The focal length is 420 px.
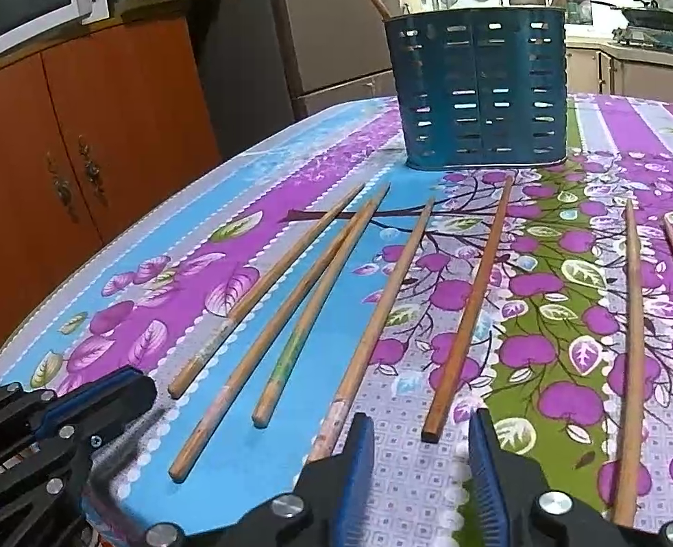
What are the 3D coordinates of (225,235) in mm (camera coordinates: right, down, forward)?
(-95, -33, 348)

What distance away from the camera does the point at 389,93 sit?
123.2 cm

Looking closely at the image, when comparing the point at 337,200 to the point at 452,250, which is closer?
the point at 452,250

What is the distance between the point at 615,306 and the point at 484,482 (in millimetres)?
127

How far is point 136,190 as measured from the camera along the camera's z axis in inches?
34.99

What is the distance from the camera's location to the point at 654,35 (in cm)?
139.8

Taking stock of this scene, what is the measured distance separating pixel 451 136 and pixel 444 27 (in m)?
0.096

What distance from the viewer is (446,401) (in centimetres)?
14.1

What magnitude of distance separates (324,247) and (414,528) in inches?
7.78

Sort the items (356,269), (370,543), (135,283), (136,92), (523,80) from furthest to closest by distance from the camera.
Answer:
(136,92) → (135,283) → (523,80) → (356,269) → (370,543)

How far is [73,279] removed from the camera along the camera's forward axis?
0.393 meters

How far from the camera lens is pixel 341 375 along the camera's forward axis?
174 millimetres

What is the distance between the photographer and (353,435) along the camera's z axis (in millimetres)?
107

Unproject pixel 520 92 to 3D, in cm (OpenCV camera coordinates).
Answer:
(13.9, -15.0, 29.2)

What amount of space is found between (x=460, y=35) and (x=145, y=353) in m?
0.314

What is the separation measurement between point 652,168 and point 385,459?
0.339m

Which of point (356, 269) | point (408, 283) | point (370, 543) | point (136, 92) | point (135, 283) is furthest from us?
point (136, 92)

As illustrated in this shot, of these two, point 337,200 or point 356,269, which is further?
point 337,200

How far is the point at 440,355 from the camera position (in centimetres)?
16.8

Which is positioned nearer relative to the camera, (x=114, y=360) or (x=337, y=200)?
(x=114, y=360)

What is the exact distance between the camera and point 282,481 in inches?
5.35

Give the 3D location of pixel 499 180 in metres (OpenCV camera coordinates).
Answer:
(0.125, -0.077, 0.310)

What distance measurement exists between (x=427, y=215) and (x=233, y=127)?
0.992 meters
